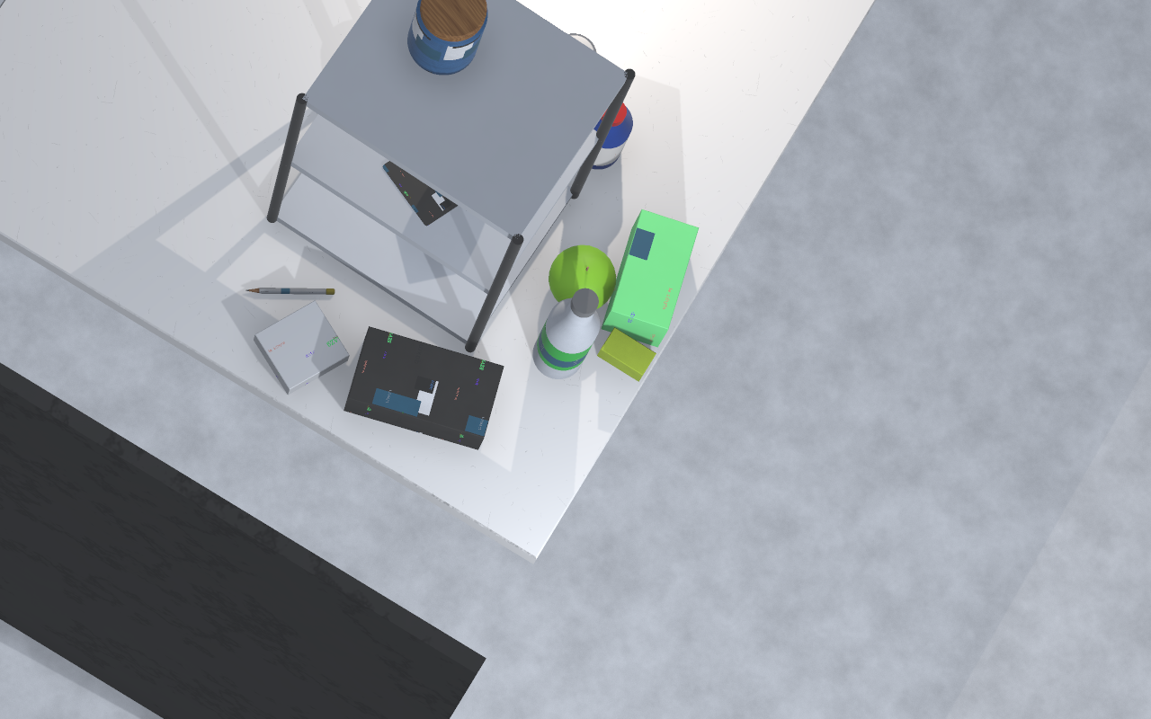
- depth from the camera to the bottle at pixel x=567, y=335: 16.7 ft
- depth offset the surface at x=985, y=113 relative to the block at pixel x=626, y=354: 3.3 ft
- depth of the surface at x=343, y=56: 15.8 ft
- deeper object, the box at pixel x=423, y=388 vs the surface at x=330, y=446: The surface at x=330, y=446
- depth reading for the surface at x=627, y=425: 19.8 ft
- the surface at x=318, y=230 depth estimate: 17.1 ft
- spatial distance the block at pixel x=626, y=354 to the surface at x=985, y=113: 3.8 ft
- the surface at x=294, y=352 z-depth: 16.9 ft
